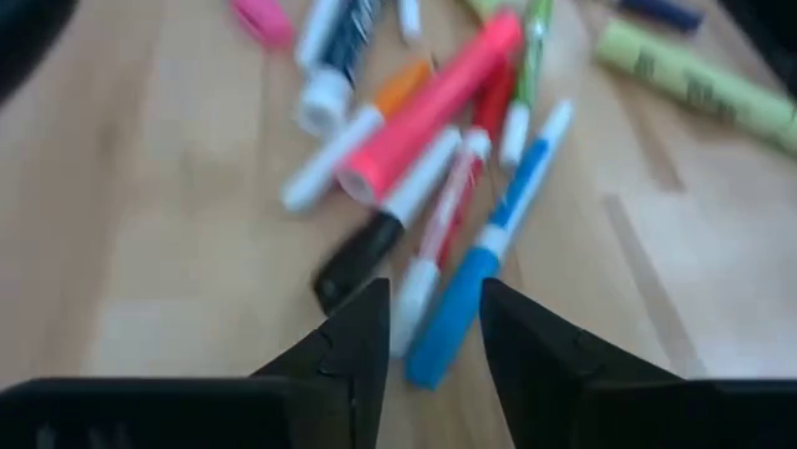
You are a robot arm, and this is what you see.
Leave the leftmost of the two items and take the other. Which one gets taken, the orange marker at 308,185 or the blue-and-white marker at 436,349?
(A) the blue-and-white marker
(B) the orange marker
A

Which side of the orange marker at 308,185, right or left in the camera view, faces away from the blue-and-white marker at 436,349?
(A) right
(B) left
B

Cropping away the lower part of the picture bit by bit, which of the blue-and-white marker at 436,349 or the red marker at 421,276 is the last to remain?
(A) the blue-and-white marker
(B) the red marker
B

